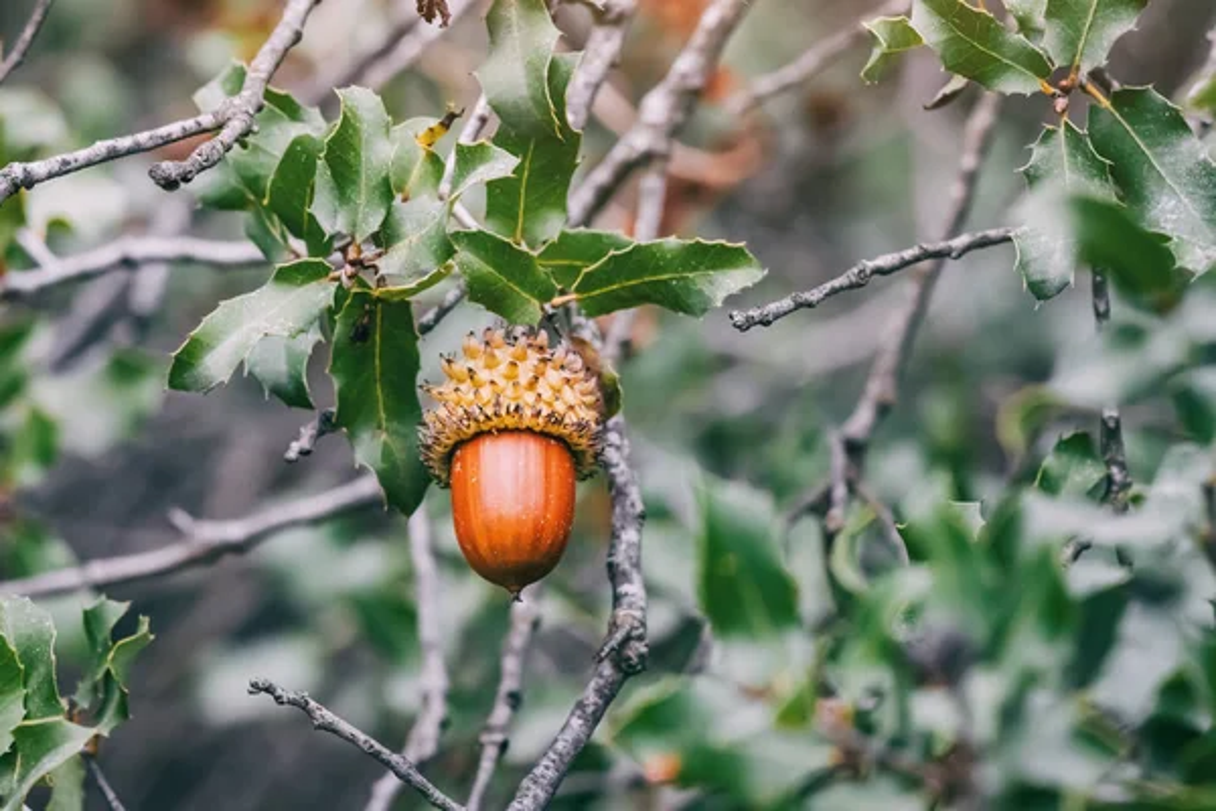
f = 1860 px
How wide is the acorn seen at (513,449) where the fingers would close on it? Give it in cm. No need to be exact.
About 2 cm
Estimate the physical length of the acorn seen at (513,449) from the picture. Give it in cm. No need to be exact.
About 3 cm
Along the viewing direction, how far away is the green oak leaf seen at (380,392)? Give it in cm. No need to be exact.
About 22 cm
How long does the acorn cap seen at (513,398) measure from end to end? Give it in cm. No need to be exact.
About 2 cm
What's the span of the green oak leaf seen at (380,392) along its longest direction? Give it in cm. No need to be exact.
About 3 cm
